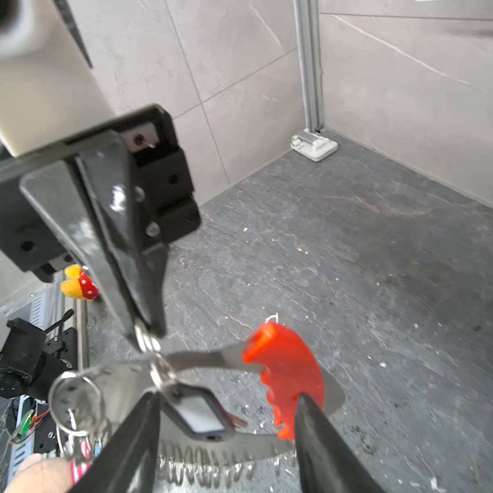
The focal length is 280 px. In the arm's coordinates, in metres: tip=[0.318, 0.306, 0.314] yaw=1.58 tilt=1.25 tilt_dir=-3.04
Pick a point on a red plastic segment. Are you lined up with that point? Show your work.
Red plastic segment: at (293, 381)
Spot straight below the gripper: (240, 424)
Error right in the image ≈ 0.024 m
Error up in the image ≈ 0.015 m
Image right, in the arm's axes = (cos(yaw), sin(yaw)) = (cos(1.58), sin(1.58)) = (-0.009, 1.000)
Image up, in the arm's axes = (-sin(yaw), cos(yaw)) = (-1.000, -0.009)
Move = error right × image right + error up × image up = 0.024 × (-0.009, 1.000) + 0.015 × (-1.000, -0.009) = (-0.015, 0.024) m
New position = tip + move = (0.318, 0.306) + (-0.015, 0.024) = (0.303, 0.330) m
Length of the move = √((-0.015)² + 0.024²) = 0.028 m
Lined up (within 0.02 m)? 0.028 ≥ 0.02, so no
